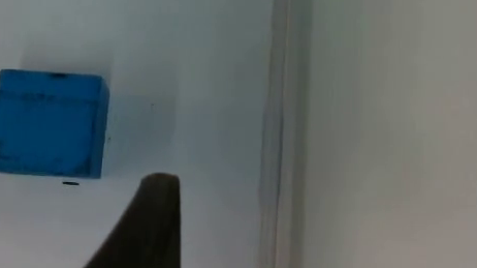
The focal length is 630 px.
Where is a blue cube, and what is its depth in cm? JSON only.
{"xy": [49, 114], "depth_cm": 30.0}
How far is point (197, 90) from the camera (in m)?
0.36
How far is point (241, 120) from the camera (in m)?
0.35
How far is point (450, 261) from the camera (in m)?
0.34
